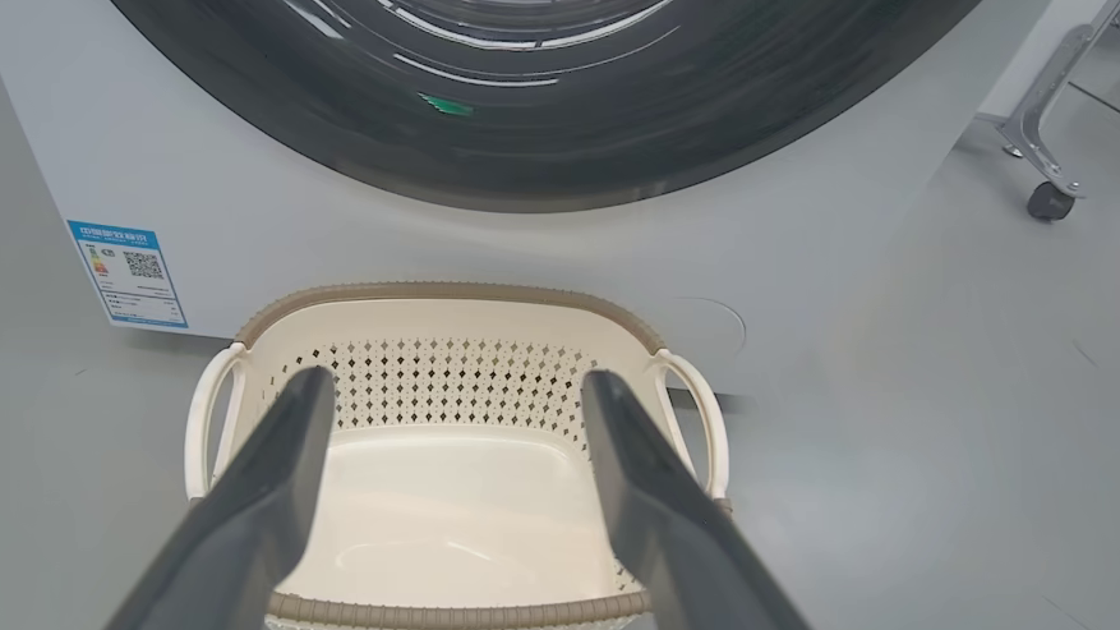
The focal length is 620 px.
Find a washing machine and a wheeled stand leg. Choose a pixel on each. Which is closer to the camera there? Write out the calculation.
Washing machine: pixel (597, 64), depth ≈ 32.5 cm
Wheeled stand leg: pixel (1056, 196), depth ≈ 85.8 cm
Compare the depths: 32.5 < 85.8
Answer: washing machine
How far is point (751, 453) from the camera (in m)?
0.544
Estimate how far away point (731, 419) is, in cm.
56.7
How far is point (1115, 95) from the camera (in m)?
1.289
